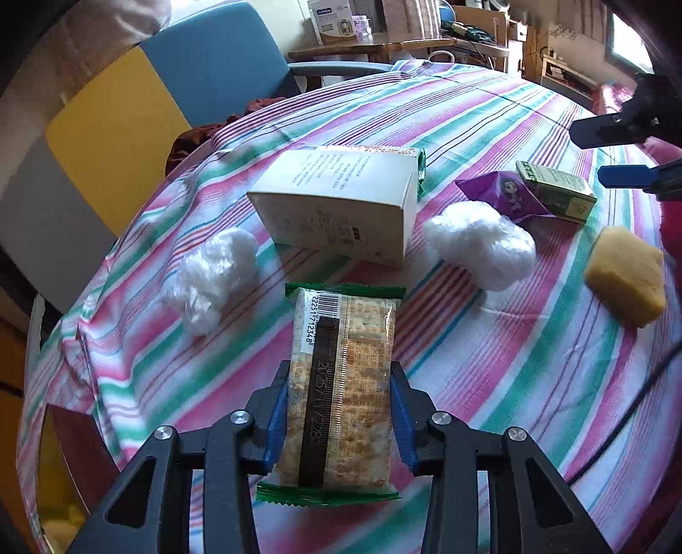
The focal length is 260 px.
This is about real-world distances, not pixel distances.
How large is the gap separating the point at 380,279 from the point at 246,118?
294mm

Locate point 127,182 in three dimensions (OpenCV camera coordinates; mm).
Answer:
(-603, -330, 507)

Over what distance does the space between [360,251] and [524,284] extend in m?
0.109

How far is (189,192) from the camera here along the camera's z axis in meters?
0.233

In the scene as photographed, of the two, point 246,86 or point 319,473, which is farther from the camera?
point 246,86

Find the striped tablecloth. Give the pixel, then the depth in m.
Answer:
[489,384], 0.113 m

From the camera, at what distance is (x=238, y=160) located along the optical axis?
0.800 ft

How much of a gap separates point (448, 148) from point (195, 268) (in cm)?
24.5

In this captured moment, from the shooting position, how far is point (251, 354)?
14.9 centimetres

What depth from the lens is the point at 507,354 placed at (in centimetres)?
11.8

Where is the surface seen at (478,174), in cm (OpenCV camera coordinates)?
(12.3, -10.9, 18.8)

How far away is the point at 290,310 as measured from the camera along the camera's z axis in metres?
0.158

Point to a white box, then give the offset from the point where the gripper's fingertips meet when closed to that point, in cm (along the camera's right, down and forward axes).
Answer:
(341, 213), offset (0.2, -8.0, 0.5)

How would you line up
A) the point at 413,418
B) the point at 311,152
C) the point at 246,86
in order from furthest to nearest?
the point at 246,86 → the point at 311,152 → the point at 413,418

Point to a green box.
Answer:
(553, 192)

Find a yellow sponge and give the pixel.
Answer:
(624, 277)

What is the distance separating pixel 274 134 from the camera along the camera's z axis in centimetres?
26.0

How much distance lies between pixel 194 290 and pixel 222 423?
9.4 centimetres

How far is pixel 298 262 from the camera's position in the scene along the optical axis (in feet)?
0.576

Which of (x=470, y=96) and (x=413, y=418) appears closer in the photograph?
(x=413, y=418)

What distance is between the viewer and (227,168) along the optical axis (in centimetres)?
23.9

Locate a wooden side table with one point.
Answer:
(374, 43)

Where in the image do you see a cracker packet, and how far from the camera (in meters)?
(341, 384), 0.105 meters
